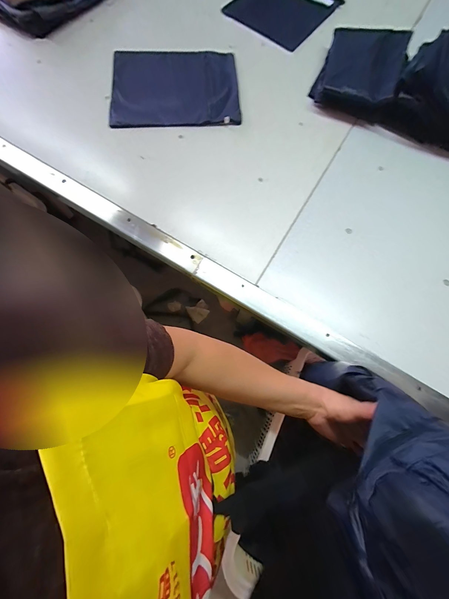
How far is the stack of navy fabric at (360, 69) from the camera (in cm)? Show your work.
Edges: (390, 29), (359, 119)
Physical span: about 26.9 cm
Span in pixels = sqrt((390 - 359)^2 + (119 - 29)^2) = 95 px
Focal length: about 240 px
Distance from the camera = focal length * physical span / span in pixels = 240 * 26.9 / 95 = 68.0 cm
